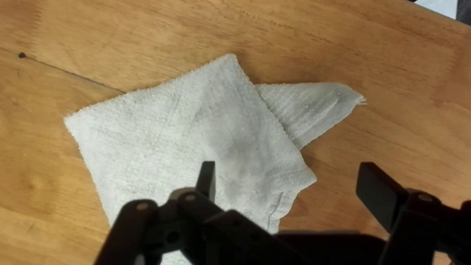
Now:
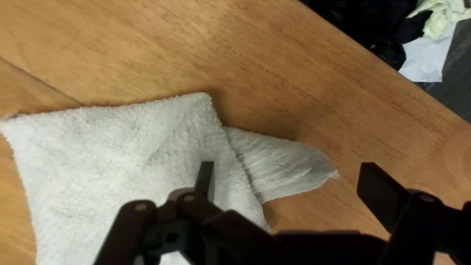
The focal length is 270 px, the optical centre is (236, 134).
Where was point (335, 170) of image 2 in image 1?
[361, 96]
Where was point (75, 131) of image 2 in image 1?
[126, 112]
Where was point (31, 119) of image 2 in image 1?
[90, 109]
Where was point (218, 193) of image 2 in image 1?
[258, 142]
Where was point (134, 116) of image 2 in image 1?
[173, 88]
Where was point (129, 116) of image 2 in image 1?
[169, 89]
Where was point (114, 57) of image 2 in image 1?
[146, 44]
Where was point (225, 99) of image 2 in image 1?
[248, 60]
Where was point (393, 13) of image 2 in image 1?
out of view
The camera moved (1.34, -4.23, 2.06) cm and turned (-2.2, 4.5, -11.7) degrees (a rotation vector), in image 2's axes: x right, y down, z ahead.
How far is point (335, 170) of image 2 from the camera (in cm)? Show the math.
Match in image 1: (361, 96)
Lens distortion: small
Without the rotation = (361, 96) rotated by (2.2, -4.5, 11.7) degrees = (343, 110)
Disparity in y = 110 - 170 = -60 px
Pixels from centre = 110 - 134 = -24 px
Depth = (focal length * move down - pixels from centre * move ahead) / disparity = (270 * (-4.23) - (-24) * 2.06) / (-60) = (-1142.1 - (-49.44)) / (-60) = -1092.66 / (-60) = 18.2 cm
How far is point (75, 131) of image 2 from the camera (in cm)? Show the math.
Match in image 1: (126, 112)
Lens distortion: small
Without the rotation = (126, 112) rotated by (2.2, -4.5, 11.7) degrees = (108, 76)
Disparity in y = 76 - 131 = -55 px
Pixels from centre = 76 - 134 = -58 px
Depth = (focal length * move down - pixels from centre * move ahead) / disparity = (270 * (-4.23) - (-58) * 2.06) / (-55) = (-1142.1 - (-119.48)) / (-55) = -1022.62 / (-55) = 18.6 cm
